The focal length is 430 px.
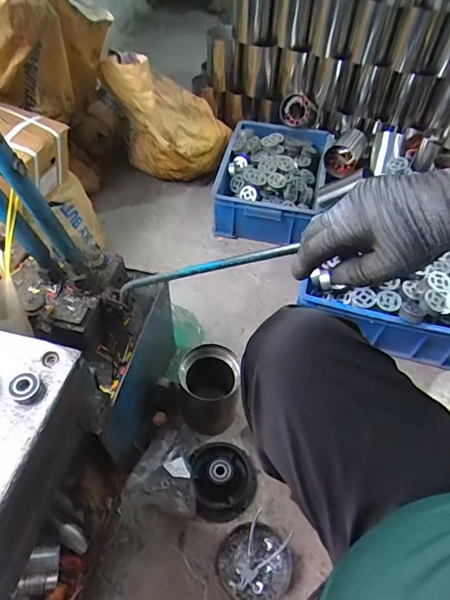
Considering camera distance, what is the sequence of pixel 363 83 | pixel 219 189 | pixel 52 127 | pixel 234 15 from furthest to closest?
pixel 363 83
pixel 234 15
pixel 219 189
pixel 52 127

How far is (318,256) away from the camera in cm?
38.1

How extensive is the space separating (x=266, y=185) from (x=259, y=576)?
3.101 ft

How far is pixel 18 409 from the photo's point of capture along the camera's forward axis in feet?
1.553

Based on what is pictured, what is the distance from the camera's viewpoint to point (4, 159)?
19.35 inches

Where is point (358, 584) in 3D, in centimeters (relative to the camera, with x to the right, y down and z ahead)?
(10.8, 23.1, 34.9)

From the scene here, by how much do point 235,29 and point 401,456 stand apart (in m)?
1.435

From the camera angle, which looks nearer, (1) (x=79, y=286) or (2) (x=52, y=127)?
(1) (x=79, y=286)

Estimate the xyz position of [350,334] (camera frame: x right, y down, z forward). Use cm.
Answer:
(13.7, 3.8, 46.8)

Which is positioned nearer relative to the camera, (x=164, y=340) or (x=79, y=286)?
(x=79, y=286)

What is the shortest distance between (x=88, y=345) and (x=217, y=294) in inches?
20.16

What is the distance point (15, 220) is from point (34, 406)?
10.40 inches

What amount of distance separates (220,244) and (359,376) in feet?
2.872

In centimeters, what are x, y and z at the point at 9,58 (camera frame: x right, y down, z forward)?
(-48.6, -54.4, 97.1)

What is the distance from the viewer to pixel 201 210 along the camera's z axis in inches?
55.16

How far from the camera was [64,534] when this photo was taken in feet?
2.447

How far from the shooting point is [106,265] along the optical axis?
725 mm

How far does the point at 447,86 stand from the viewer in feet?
4.352

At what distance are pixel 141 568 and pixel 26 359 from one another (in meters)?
0.472

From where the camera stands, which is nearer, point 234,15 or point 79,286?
point 79,286

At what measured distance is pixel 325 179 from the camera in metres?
1.263

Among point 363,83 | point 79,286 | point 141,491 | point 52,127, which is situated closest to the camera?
point 79,286

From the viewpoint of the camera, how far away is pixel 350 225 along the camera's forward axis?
35.7cm
